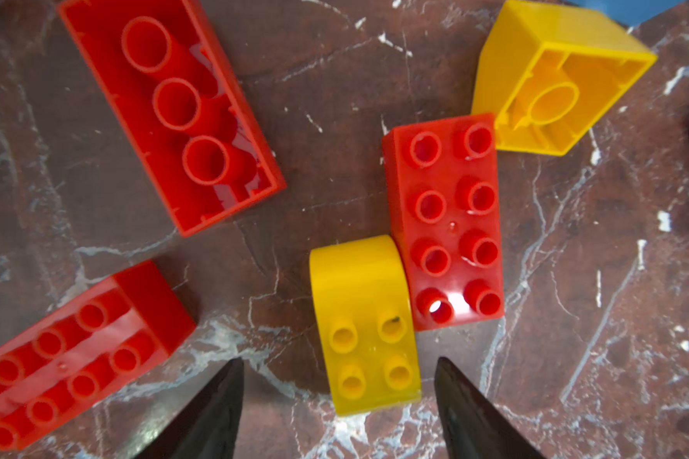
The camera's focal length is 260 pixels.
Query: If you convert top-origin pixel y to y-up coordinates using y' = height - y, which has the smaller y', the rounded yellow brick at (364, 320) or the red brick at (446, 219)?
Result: the rounded yellow brick
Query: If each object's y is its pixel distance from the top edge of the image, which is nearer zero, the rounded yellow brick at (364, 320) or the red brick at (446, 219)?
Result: the red brick
